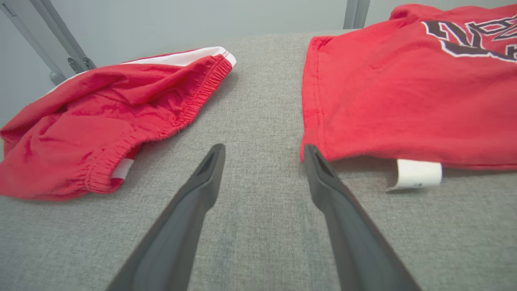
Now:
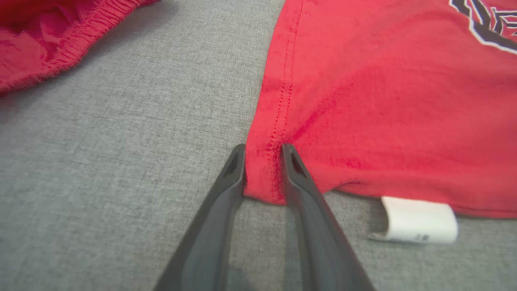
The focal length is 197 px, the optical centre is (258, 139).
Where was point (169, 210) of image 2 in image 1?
[264, 187]
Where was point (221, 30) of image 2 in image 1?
[268, 85]
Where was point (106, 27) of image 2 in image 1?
[207, 97]
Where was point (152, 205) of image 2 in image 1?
[255, 185]
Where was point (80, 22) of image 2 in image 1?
[191, 96]
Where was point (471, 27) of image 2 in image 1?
[444, 47]
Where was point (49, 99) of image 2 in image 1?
[184, 140]
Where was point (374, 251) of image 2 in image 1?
[389, 198]
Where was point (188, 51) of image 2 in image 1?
[252, 102]
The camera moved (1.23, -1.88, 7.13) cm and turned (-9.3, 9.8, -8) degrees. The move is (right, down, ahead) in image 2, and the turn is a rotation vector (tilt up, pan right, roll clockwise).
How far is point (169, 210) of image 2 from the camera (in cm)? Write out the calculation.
In image 1: (264, 187)
Lens distortion: small
Without the rotation = (264, 187) rotated by (9.3, -9.8, 8) degrees = (226, 153)
Disparity in x = 226 - 169 = 57 px
Pixels from centre = 226 - 258 = -32 px
Depth = (focal length * move right - pixels from centre * move ahead) / disparity = (197 * 1.23 - (-32) * 7.13) / 57 = (242.31 - (-228.16)) / 57 = 470.47 / 57 = 8.3 cm
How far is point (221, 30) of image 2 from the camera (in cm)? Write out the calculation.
In image 1: (268, 85)
Lens distortion: small
Without the rotation = (268, 85) rotated by (9.3, -9.8, 8) degrees = (244, 48)
Disparity in x = 244 - 221 = 23 px
Pixels from centre = 244 - 258 = -14 px
Depth = (focal length * move right - pixels from centre * move ahead) / disparity = (197 * 1.23 - (-14) * 7.13) / 23 = (242.31 - (-99.82)) / 23 = 342.13 / 23 = 14.9 cm
